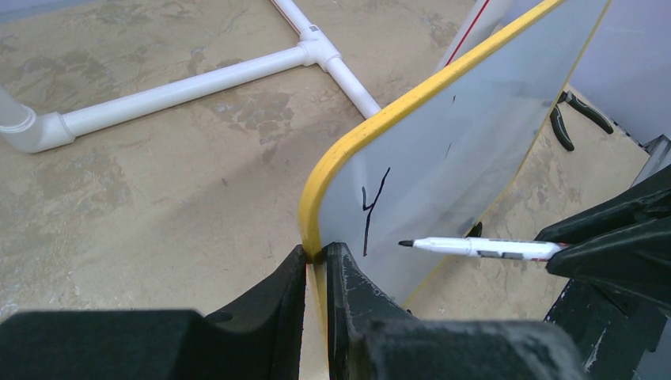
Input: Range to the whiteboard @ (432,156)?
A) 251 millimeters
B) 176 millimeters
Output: B)
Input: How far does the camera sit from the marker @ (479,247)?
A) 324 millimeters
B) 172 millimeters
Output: B)
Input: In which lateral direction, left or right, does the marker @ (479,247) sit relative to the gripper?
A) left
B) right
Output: B)
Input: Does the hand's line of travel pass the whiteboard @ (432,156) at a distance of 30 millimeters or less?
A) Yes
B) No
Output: B)
